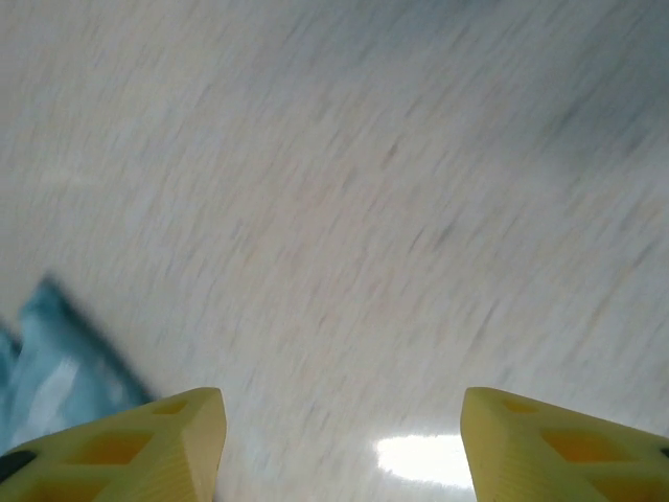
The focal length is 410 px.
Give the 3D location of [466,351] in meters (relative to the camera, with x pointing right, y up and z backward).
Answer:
(0.054, -0.040, -0.167)

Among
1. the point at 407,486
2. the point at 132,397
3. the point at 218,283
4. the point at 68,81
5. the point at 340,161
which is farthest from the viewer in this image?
the point at 132,397

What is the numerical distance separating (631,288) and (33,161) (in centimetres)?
37.2

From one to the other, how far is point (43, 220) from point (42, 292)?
5.8 centimetres

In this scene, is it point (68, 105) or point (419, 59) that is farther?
point (68, 105)

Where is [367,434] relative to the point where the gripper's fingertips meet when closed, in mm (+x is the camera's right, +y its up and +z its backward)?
(14, -55, -110)

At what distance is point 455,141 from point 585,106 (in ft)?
0.139

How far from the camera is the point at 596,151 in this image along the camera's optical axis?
0.131 meters

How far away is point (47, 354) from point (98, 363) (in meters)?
0.040

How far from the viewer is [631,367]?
139 millimetres

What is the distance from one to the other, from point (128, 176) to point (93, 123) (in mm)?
43

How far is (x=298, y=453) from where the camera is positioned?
9.06 inches

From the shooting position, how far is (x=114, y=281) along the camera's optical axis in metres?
0.283

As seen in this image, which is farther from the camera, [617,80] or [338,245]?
[338,245]

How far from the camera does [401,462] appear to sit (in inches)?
7.72

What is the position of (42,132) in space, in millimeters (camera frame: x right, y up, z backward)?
(-208, 87, -287)

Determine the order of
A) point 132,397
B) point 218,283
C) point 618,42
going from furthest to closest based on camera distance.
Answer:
point 132,397, point 218,283, point 618,42

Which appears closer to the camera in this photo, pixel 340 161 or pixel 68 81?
pixel 340 161

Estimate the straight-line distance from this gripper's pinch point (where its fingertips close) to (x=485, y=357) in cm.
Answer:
9.3

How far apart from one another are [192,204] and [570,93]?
0.184m

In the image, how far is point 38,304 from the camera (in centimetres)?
30.6

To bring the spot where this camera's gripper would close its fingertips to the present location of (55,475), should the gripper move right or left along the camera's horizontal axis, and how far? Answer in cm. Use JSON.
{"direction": "left", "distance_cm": 4.1}

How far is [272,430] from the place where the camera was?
0.775ft

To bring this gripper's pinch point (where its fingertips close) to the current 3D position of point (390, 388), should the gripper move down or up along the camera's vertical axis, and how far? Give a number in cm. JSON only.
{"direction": "down", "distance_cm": 2.7}

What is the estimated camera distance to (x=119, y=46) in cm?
22.8

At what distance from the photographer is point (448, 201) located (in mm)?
157

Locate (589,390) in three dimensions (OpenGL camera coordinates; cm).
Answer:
(9.2, -4.9, -14.8)
